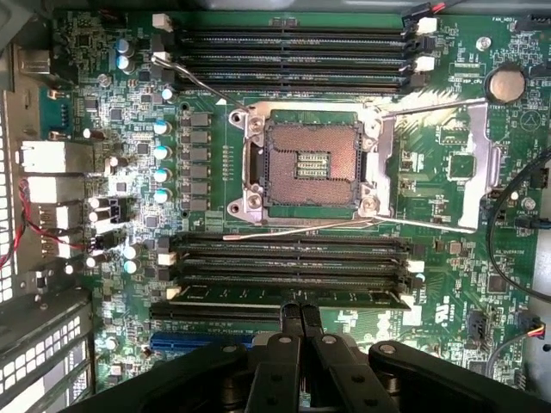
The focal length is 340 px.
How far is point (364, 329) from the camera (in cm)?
21.9
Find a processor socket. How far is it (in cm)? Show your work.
Position in the image: (312, 162)
Edge pixels: (265, 163), (358, 165)
Size in the image = √((358 − 265)² + (165 − 163)²) = 93 px
Real size ≈ 5.6 cm
Depth = focal length × real size ÷ size in the image = 340 × 5.6 ÷ 93 = 20.5 cm
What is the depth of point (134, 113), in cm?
20.9
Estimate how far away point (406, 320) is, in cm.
21.8
